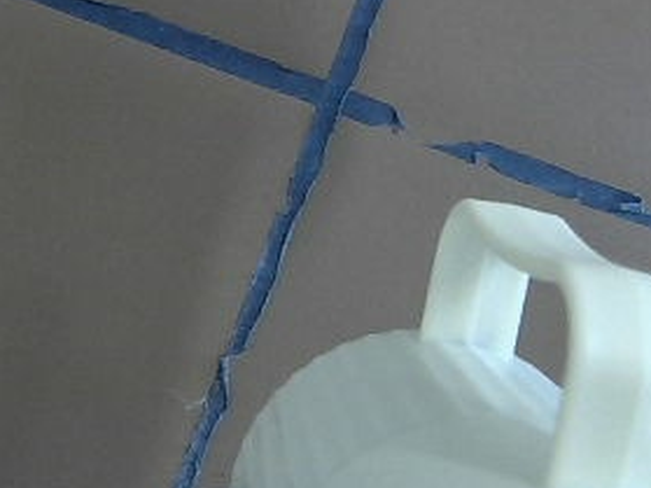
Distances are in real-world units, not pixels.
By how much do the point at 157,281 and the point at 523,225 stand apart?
0.220 metres

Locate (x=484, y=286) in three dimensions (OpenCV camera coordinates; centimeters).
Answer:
(3.2, 0.8, 22.4)

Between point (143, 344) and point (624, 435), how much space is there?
26.4 cm

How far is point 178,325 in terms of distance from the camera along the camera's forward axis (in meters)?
0.412

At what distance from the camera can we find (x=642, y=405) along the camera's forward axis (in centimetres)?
17.2

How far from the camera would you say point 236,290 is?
0.412 metres

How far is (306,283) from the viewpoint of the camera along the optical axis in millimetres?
415

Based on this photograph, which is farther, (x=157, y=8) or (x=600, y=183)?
(x=600, y=183)

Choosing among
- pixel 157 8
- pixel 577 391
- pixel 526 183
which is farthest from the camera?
pixel 526 183

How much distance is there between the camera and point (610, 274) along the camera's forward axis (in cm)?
17.8

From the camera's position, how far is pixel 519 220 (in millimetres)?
217

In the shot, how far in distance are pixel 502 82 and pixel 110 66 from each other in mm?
146

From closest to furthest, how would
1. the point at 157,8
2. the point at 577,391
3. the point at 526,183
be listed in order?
the point at 577,391, the point at 157,8, the point at 526,183

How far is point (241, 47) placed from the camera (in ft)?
1.296

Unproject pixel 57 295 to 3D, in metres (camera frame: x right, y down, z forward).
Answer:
(-0.101, 0.020, 0.404)

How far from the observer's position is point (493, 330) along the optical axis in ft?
0.744

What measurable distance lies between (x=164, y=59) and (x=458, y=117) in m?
0.112

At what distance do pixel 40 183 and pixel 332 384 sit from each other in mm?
212

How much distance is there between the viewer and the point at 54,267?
1.319ft

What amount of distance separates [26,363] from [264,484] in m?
0.228

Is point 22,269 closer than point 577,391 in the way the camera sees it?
No

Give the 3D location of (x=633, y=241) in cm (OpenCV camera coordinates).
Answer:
(11.6, -0.2, 42.8)
